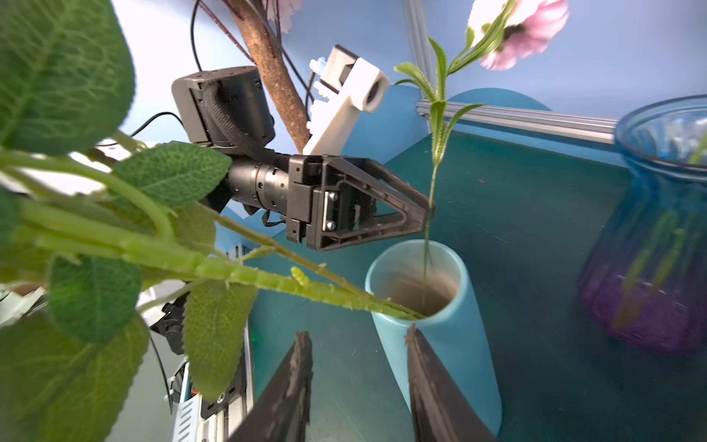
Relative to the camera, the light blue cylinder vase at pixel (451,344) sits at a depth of 6.4 in.
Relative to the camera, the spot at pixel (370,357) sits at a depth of 14.4 in.
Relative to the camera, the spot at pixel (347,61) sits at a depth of 7.7 in.
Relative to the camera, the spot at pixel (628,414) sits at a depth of 9.5 in.
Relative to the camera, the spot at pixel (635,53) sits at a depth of 15.1 in.
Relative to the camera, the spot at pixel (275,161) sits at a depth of 9.0 in.
